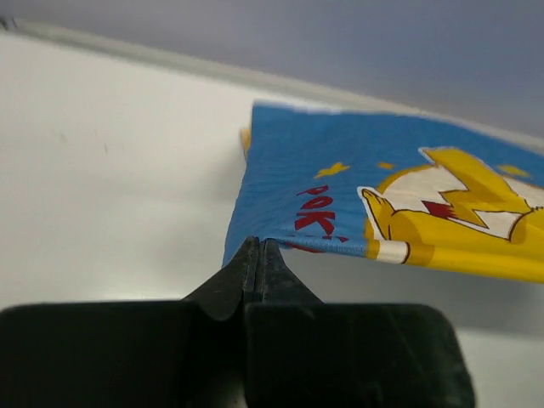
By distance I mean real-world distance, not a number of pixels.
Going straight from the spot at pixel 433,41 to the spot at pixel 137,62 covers 40 centimeters.
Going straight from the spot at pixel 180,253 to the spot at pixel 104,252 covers 8 centimeters.
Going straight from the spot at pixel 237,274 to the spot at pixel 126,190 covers 34 centimeters.
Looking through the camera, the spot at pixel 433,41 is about 38 centimeters away.
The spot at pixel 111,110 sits 44 centimeters from the camera.
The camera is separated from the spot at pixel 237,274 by 10 centimeters.
